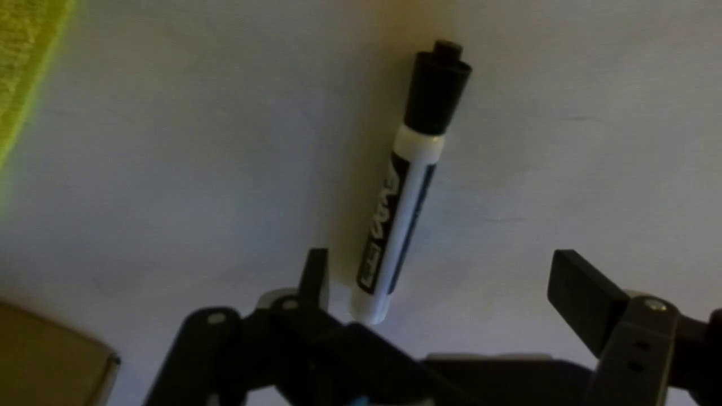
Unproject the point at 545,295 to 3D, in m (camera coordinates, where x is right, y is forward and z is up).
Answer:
(0.090, 0.205, -0.045)

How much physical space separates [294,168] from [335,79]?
0.04 metres

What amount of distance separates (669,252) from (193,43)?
21.8cm

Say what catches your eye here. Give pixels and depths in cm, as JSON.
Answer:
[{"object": "pen", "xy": [402, 192], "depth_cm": 15.8}]

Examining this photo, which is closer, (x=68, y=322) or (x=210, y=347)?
(x=210, y=347)

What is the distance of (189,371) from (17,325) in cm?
17.5

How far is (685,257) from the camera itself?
7.50 inches

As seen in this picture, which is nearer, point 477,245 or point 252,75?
point 252,75

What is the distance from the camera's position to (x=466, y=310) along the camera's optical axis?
8.34 inches

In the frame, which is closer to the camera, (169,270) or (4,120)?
(4,120)

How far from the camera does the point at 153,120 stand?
157mm

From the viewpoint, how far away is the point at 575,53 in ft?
0.47

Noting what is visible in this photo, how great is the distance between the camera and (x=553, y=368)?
0.09 meters

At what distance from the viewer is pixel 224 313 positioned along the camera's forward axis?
0.356ft

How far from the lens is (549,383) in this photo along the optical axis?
88 millimetres

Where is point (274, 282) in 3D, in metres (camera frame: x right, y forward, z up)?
(-0.043, 0.201, -0.037)

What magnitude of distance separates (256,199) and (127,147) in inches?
2.09

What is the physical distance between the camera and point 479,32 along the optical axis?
0.14 metres
